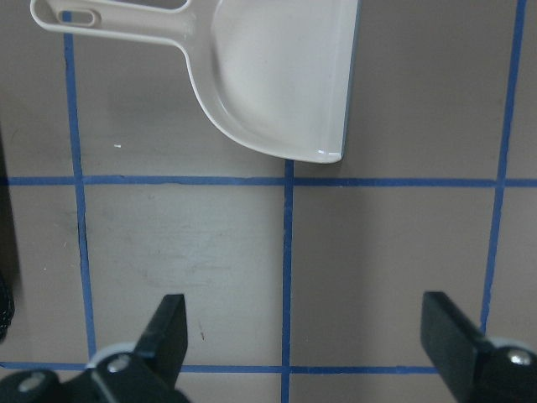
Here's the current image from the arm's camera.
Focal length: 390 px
Operator: Based on the wrist camera, what up or down move of the end effector aligns it with the dustpan? A rough figure will do.
Robot: 5 inches up
Operator: What's the lateral misalignment of the dustpan relative to the jaws? A rough figure will do.
Robot: 1 inch to the left
Operator: tcp to the dustpan along the approach axis, how far
A rough figure will do.
Robot: about 11 inches
